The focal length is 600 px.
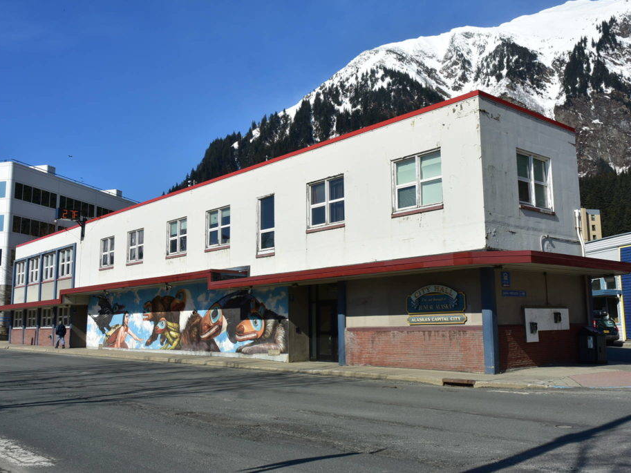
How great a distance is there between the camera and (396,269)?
1596cm

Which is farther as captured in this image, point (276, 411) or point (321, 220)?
point (321, 220)

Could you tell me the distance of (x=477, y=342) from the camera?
50.4 feet

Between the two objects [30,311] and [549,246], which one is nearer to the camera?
[549,246]

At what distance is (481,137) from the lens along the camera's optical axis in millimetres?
15708

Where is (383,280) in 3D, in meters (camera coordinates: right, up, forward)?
(2.06, -1.31, 18.01)

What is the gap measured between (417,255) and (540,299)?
3.70m

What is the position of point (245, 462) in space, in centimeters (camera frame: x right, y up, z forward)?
(-75, -242, 644)

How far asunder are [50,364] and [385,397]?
15.3m

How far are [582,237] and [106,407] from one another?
1444 centimetres

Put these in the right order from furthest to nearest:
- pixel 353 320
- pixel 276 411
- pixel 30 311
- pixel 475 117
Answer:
pixel 30 311
pixel 353 320
pixel 475 117
pixel 276 411

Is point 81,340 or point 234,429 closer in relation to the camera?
point 234,429

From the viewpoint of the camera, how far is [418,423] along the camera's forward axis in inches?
340

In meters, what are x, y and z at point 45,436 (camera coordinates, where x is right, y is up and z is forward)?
(-3.65, -2.70, 8.15)

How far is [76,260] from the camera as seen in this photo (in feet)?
117

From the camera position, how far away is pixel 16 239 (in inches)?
2520

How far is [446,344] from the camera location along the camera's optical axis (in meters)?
16.1

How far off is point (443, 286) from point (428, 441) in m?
9.28

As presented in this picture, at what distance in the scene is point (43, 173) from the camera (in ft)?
223

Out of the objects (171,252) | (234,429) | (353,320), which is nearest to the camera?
(234,429)

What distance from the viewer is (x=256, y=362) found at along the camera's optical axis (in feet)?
66.5

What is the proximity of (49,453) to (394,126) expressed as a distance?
13.5 m

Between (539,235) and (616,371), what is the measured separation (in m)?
4.14
